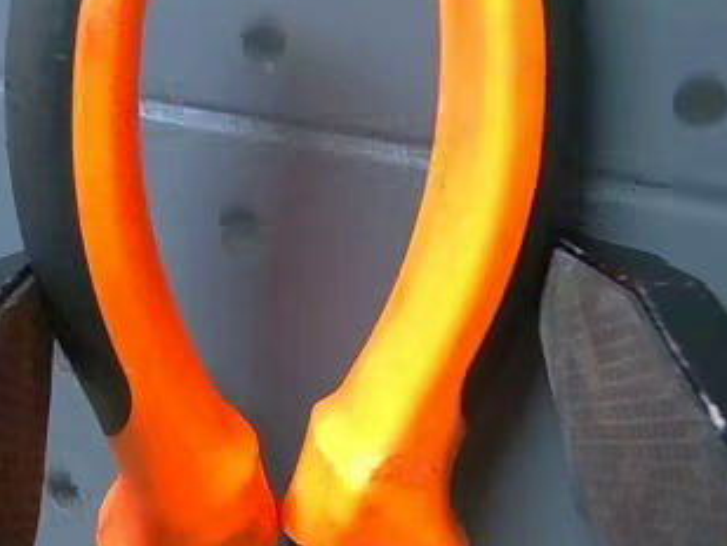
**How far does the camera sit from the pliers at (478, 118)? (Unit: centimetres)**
9

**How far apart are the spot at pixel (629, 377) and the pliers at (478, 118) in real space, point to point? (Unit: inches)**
1

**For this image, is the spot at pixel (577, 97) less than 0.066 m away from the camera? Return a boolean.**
False

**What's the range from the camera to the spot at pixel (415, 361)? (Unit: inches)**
4

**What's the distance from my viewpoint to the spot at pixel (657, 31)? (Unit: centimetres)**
10

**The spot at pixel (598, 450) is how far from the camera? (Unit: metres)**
0.09

